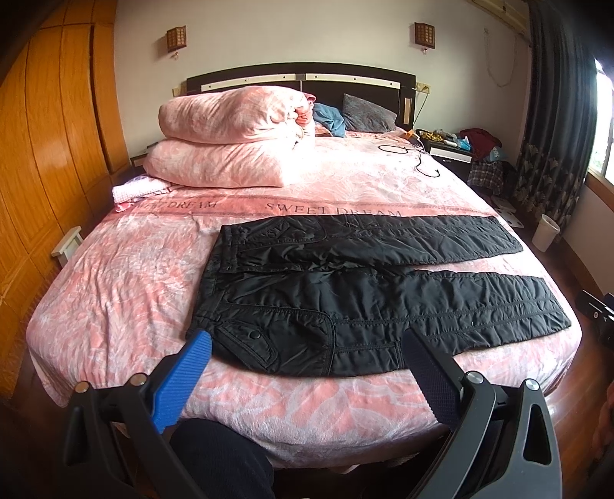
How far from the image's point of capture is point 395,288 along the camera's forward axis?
43.9 cm

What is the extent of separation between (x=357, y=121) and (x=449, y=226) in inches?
49.14

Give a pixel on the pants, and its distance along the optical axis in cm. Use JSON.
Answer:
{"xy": [357, 303], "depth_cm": 41.9}

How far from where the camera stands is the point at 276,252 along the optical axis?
19.54 inches

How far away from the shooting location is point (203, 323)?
0.372 meters

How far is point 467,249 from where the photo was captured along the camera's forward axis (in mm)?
537

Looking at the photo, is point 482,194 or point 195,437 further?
point 482,194

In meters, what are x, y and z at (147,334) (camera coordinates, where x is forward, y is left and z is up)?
(0.362, 0.310, -0.144)

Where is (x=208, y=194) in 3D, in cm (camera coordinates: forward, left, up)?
(78.0, 36.0, 24.0)

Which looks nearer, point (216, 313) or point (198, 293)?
point (216, 313)

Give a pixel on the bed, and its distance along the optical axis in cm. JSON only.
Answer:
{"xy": [115, 292], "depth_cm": 42.8}

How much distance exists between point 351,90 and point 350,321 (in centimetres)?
189.8

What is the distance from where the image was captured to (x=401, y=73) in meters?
1.411

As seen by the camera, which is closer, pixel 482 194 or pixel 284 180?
pixel 284 180

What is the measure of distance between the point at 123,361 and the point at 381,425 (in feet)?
1.486

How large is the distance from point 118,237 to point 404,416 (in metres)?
0.900

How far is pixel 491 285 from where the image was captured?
43.6 centimetres

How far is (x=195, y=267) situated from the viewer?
19.79 inches

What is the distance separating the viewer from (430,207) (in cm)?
72.4
